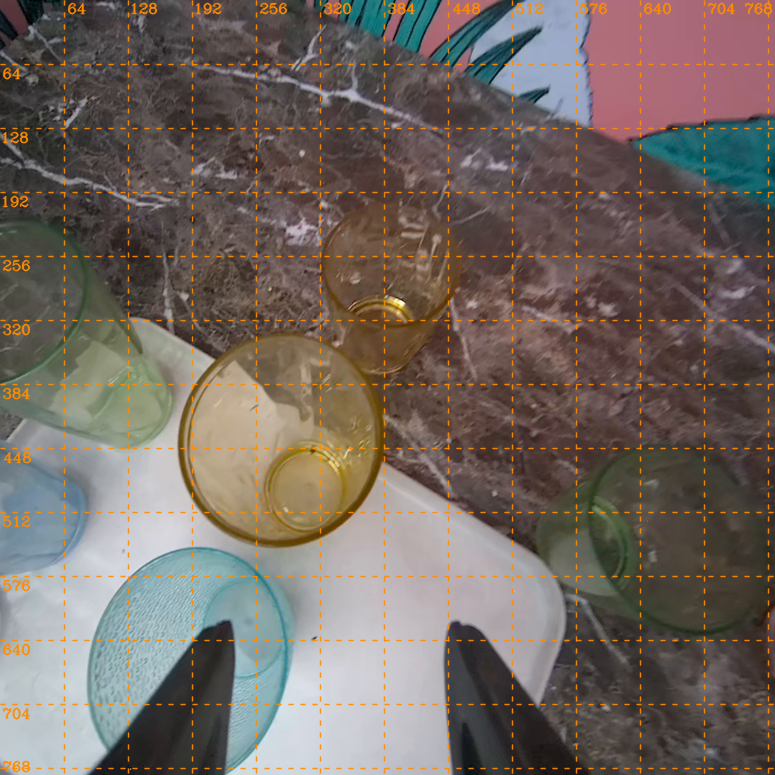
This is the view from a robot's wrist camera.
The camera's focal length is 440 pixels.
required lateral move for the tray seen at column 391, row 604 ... right
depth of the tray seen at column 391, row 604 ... 283 mm
